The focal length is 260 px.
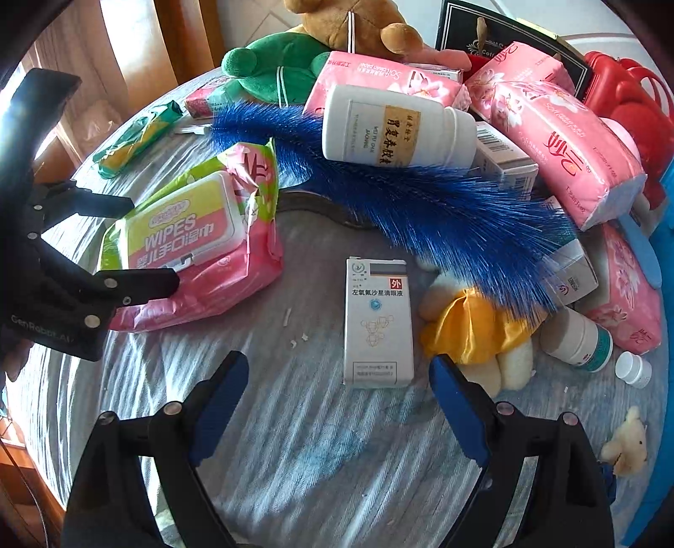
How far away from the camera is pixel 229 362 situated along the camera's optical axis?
10.1 cm

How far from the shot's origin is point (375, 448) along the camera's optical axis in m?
0.115

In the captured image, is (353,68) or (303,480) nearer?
(303,480)

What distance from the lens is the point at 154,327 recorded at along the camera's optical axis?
0.125m

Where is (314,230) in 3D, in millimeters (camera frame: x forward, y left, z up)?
(175, 15, 37)

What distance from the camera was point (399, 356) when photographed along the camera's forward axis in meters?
0.109

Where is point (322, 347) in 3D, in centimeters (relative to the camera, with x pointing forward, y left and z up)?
(14.0, 0.8, -3.4)

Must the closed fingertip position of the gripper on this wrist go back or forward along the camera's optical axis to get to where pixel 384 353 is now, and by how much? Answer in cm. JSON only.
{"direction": "back", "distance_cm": 2.0}

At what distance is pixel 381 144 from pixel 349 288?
0.072 meters

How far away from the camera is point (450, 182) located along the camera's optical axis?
0.116 meters

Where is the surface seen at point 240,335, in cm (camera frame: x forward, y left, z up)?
(14.3, 5.6, -2.9)

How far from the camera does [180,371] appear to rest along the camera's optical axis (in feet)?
0.434

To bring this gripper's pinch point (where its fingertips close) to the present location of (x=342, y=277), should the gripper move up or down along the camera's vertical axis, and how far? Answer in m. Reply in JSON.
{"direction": "up", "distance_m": 0.042}

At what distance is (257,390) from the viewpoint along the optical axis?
129 millimetres

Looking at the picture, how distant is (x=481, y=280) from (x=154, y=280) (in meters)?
0.164

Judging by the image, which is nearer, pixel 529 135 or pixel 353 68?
pixel 529 135

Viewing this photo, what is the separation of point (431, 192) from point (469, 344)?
0.259 ft

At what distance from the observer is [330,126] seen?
10.7 centimetres

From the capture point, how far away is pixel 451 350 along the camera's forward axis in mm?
115

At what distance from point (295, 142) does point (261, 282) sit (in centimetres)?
11.1

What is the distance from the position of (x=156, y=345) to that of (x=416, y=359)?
16.4cm

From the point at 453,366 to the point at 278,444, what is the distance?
96mm

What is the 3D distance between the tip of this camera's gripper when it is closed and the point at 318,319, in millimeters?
27

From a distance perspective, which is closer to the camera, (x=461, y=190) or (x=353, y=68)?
(x=461, y=190)

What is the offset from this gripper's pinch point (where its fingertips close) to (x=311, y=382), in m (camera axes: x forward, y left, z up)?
(0.003, 0.015, -0.015)
